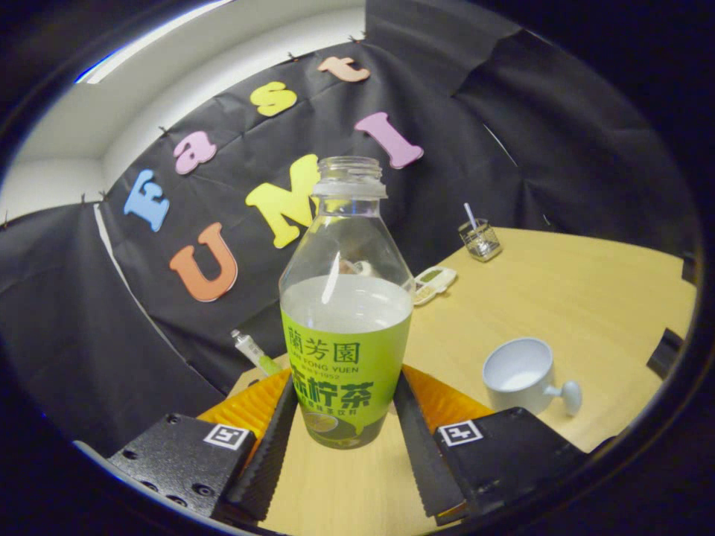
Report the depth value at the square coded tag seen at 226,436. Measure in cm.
5.5

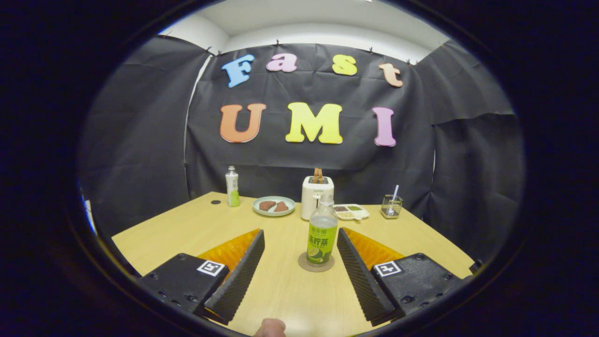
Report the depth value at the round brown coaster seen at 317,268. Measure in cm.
29.5

